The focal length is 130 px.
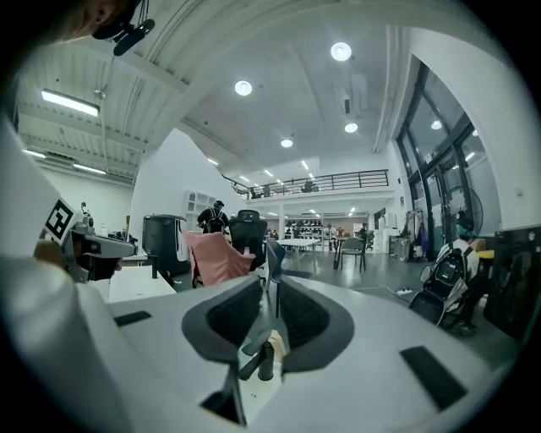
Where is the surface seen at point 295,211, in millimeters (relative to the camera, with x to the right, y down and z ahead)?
(1372, -199, 6787)

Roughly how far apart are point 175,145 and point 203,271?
138.62 inches

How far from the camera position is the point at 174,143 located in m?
2.712

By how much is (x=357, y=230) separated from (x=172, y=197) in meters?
7.407

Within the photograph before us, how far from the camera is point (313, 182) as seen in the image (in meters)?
6.046

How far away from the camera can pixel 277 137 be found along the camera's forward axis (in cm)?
573.0

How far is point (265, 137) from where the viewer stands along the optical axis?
5.807m

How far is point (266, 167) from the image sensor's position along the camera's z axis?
7.698 meters

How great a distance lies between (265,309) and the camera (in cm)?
122.5

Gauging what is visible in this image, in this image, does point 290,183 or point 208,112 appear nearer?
point 208,112

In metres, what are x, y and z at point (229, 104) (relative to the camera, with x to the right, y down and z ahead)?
(-1.631, -4.444, 4.054)

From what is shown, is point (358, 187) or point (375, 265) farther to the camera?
point (358, 187)

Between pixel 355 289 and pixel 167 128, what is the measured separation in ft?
12.340

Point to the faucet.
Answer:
[259,356]

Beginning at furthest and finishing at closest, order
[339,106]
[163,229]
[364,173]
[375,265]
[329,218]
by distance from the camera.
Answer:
[329,218]
[364,173]
[339,106]
[375,265]
[163,229]

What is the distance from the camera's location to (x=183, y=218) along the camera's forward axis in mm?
2086

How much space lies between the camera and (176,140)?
9.030 feet

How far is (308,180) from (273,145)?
8.565ft
